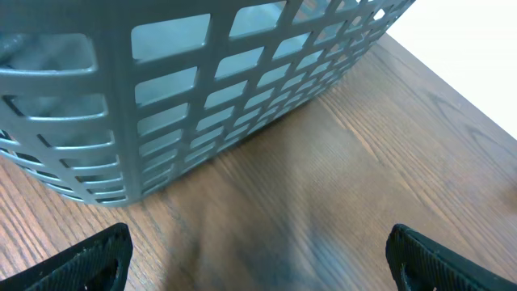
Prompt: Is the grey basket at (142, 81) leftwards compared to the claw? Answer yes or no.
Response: Yes.

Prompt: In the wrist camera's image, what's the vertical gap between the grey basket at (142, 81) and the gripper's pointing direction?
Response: 54 millimeters up.

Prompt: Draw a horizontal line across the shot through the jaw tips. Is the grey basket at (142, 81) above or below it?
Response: Above.

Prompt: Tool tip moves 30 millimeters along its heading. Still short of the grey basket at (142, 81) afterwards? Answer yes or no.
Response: No.

